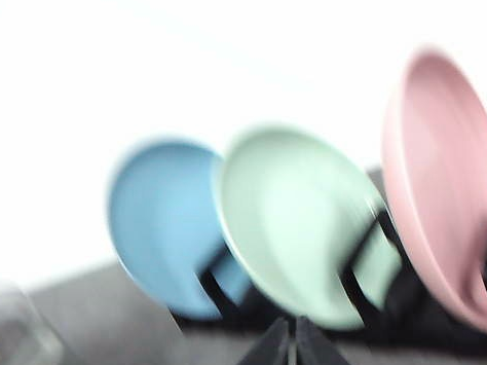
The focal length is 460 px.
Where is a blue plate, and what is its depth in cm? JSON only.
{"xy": [165, 232], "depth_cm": 51.3}
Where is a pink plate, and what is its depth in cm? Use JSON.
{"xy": [447, 176], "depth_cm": 38.5}
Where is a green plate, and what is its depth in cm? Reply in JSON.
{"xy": [296, 203], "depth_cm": 45.6}
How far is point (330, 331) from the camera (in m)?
0.414
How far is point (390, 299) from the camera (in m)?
0.400
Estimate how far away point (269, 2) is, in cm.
66.0
